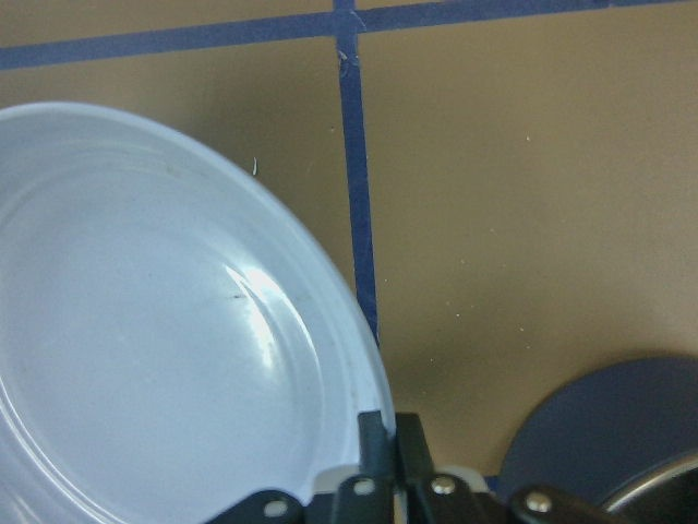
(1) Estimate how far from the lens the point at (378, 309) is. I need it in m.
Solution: 0.257 m
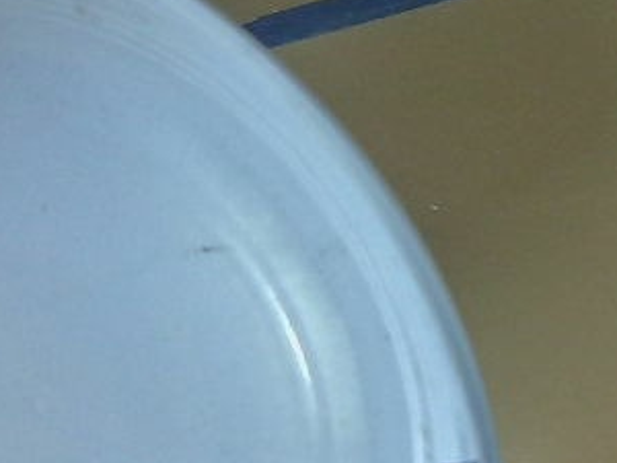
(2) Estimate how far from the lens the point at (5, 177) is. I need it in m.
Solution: 0.200 m
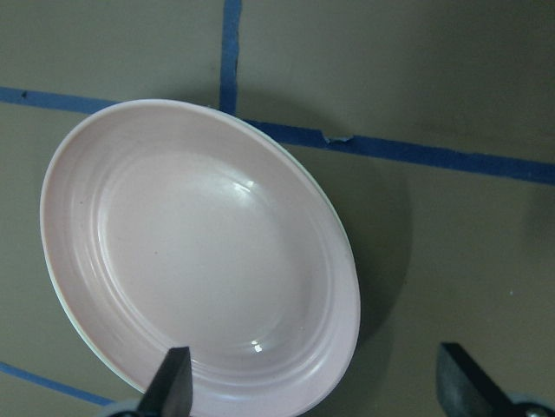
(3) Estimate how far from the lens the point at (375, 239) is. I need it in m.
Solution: 0.225 m
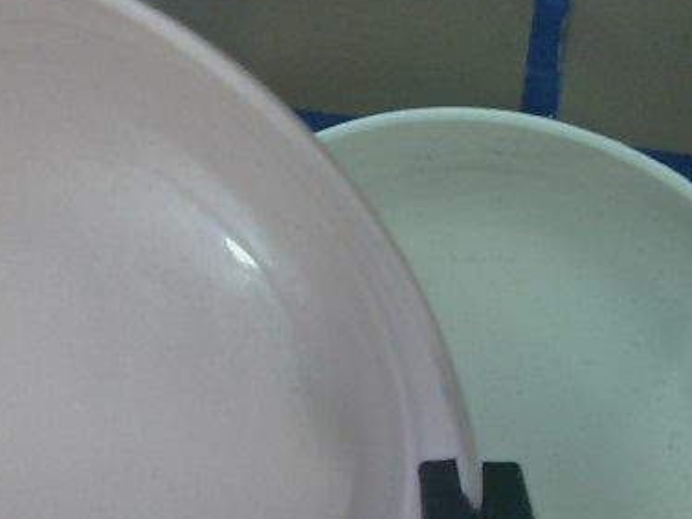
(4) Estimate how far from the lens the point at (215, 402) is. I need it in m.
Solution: 0.186 m
